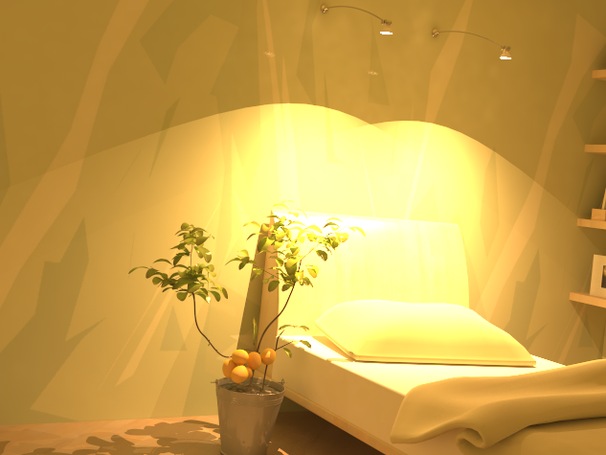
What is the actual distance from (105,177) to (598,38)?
2799 millimetres

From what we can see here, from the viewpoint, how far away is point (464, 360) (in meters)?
3.29

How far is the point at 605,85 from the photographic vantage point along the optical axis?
4.61m

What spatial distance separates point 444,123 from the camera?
13.4 ft

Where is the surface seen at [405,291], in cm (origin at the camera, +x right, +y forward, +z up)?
(46, 385, -29)

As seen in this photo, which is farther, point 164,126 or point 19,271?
point 164,126

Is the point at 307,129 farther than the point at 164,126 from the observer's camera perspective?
Yes

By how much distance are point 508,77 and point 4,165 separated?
2.49 metres

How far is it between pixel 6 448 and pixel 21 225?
0.80 meters

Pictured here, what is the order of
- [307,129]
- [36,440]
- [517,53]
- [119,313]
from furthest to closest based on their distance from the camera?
1. [517,53]
2. [307,129]
3. [119,313]
4. [36,440]

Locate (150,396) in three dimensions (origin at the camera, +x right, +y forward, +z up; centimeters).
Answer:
(-62, 350, -68)

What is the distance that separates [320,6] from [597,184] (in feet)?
6.39

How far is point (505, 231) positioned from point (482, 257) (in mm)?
197

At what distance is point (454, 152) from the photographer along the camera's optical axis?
4142 mm

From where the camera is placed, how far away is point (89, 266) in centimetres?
332

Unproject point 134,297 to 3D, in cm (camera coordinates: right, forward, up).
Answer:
(-68, 342, -28)

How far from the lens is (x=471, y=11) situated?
4112 millimetres

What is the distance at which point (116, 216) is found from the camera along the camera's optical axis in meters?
3.35

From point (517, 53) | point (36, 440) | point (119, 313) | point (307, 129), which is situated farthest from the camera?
point (517, 53)

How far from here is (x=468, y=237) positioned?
13.9 ft

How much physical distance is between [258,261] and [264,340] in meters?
0.34

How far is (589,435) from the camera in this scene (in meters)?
2.33

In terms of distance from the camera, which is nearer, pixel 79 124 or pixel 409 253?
pixel 79 124
